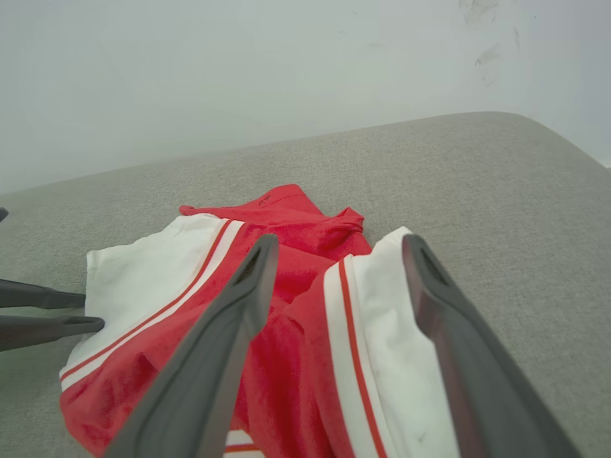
Where along the depth axis is the surface at (243,135), counting from the camera? Roughly is fine. Tell me briefly.

Maybe 0.62 meters.

Where along the depth axis is the surface at (148,217), counting from the camera? Roughly is fine. Tell me briefly.

Maybe 0.34 meters.

Where along the depth axis is the surface at (375,432), counting from the camera? Roughly is fine. Tell me briefly.

Maybe 0.14 meters.

Where along the depth axis is the surface at (327,21), counting from the camera? Roughly is fine. Tell me briefly.

Maybe 0.50 meters.

Where along the depth axis is the surface at (382,107), counting from the camera? Roughly is fine. Tell me briefly.

Maybe 0.59 meters.

Where along the depth axis is the surface at (18,280), counting from the camera? Roughly is fine. Tell me briefly.

Maybe 0.30 meters.

